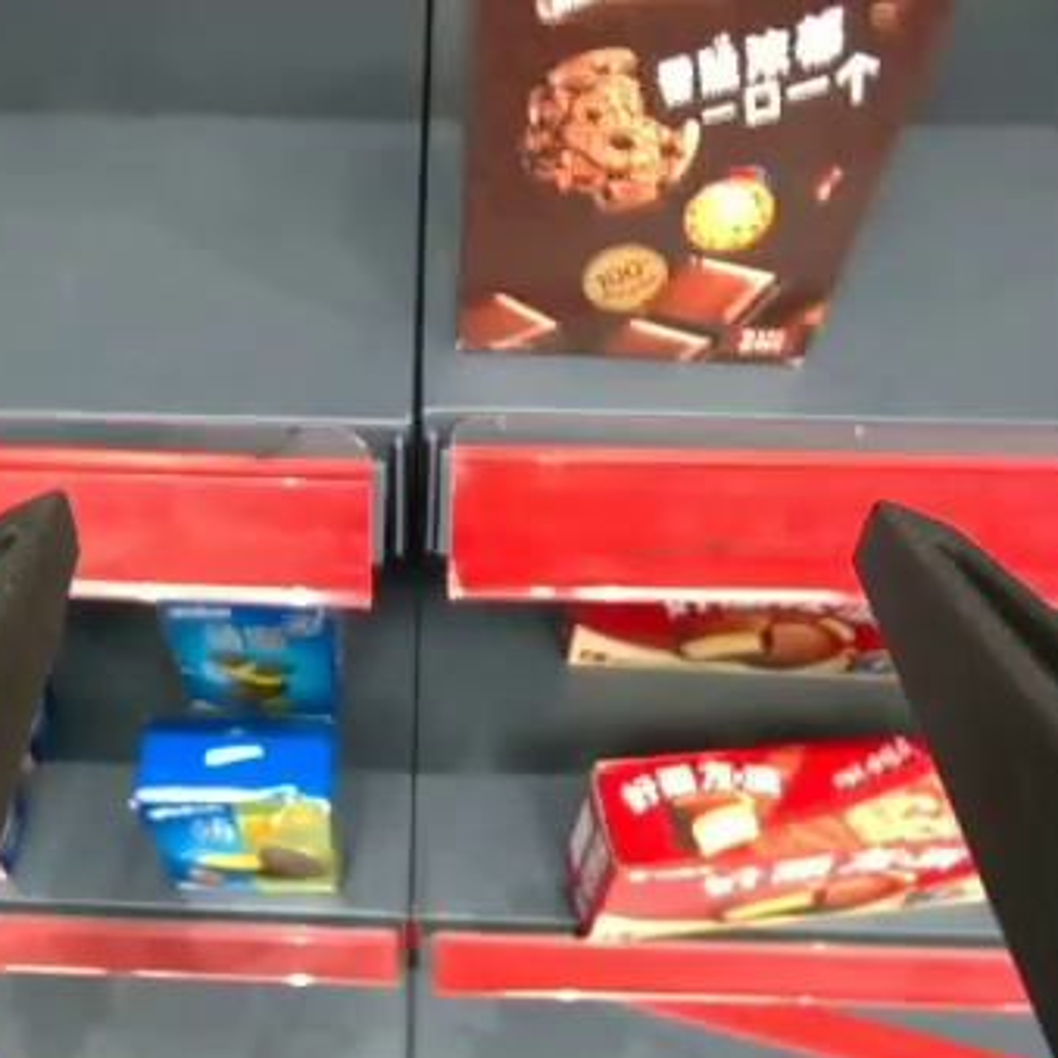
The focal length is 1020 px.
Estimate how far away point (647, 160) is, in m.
0.218
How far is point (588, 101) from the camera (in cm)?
20.8
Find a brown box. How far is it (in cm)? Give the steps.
Pixel: (688, 123)
Opposite edges: (469, 181), (875, 181)
Apparent size = 875 - 469 = 406 px
Real size ≈ 8.7 cm
Distance from the camera = focal length · real size / apparent size = 1020 · 8.7 / 406 = 21.9 cm
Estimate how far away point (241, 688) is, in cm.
59.9
